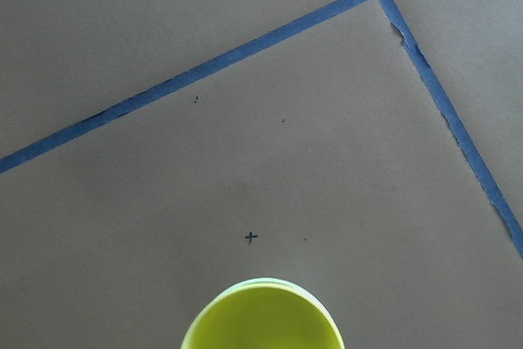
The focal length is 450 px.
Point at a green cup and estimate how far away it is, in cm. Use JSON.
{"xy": [263, 343], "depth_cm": 28.9}
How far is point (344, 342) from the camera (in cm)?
30.1
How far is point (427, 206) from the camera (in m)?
0.314
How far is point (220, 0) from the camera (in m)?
0.336
